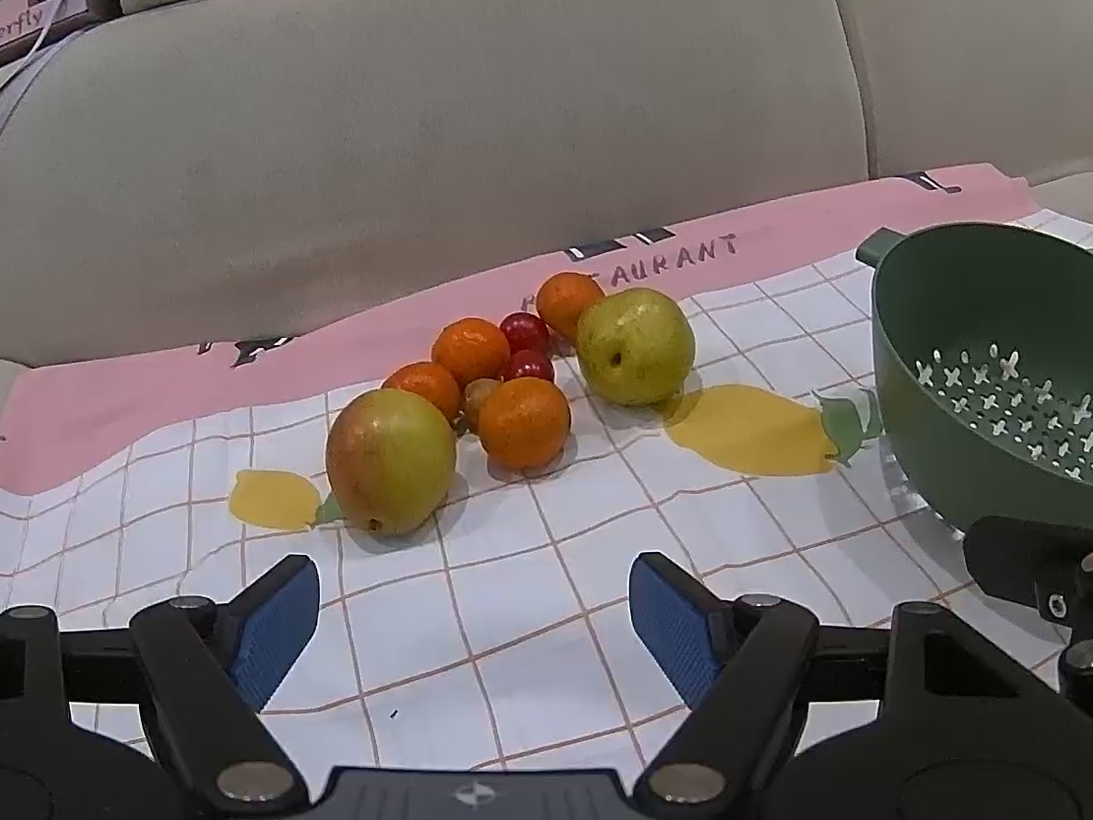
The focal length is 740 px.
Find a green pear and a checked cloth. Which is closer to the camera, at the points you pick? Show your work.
Green pear: at (635, 344), depth ≈ 35.7 cm
Checked cloth: at (520, 623), depth ≈ 28.3 cm
Compare the depths: 28.3 < 35.7
Closer to the camera: checked cloth
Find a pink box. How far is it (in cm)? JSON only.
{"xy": [8, 36], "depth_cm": 51.9}
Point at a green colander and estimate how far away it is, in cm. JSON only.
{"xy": [1032, 376], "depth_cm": 33.6}
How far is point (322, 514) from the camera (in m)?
0.364
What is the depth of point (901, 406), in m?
0.265
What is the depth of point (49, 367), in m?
0.535
